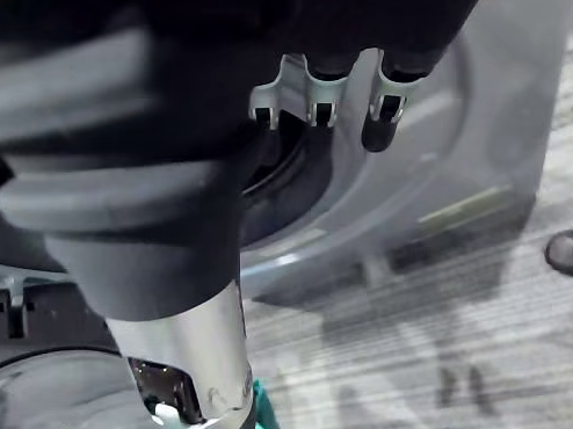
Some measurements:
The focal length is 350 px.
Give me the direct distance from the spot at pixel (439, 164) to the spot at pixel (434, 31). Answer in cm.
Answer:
About 24.0 cm.
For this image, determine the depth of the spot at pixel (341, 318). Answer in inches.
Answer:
About 25.6 in.
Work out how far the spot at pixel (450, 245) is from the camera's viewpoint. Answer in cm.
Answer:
About 58.1 cm.
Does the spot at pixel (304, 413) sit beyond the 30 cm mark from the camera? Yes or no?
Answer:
Yes.
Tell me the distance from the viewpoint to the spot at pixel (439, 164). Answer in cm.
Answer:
About 29.9 cm.
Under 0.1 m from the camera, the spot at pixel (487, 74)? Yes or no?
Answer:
No.
